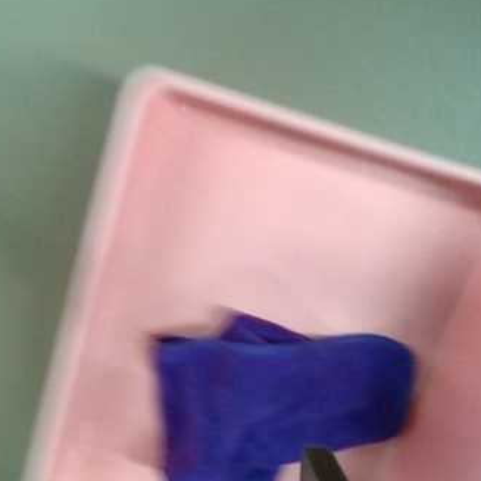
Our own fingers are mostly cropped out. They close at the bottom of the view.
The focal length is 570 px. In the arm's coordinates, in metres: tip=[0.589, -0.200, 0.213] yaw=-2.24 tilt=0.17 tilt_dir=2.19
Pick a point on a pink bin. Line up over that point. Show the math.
Pink bin: at (88, 324)
Spot straight below the gripper: (172, 252)
Error right in the image ≈ -0.039 m
Error up in the image ≈ -0.013 m
Image right, in the arm's axes = (cos(yaw), sin(yaw)) = (cos(-2.24), sin(-2.24)) = (-0.620, -0.784)
Image up, in the arm's axes = (-sin(yaw), cos(yaw)) = (0.784, -0.620)
Move = error right * image right + error up * image up = -0.039 * (-0.620, -0.784) + (-0.013) * (0.784, -0.620) = (0.014, 0.039) m
New position = tip + move = (0.589, -0.200) + (0.014, 0.039) = (0.603, -0.161) m
Distance to move = sqrt(0.014^2 + 0.039^2) = 0.041 m
Lined up already (within 0.02 m)? 0.041 >= 0.02, so no
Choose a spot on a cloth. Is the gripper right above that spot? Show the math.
Cloth: at (284, 403)
Spot straight below the gripper: (172, 252)
Error right in the image ≈ 0.075 m
Error up in the image ≈ -0.099 m
Image right, in the arm's axes = (cos(yaw), sin(yaw)) = (cos(-2.24), sin(-2.24)) = (-0.620, -0.784)
Image up, in the arm's axes = (-sin(yaw), cos(yaw)) = (0.784, -0.620)
Move = error right * image right + error up * image up = 0.075 * (-0.620, -0.784) + (-0.099) * (0.784, -0.620) = (-0.124, 0.003) m
New position = tip + move = (0.589, -0.200) + (-0.124, 0.003) = (0.465, -0.197) m
Distance to move = sqrt((-0.124)^2 + 0.003^2) = 0.124 m
Lined up (within 0.02 m)? 0.124 >= 0.02, so no
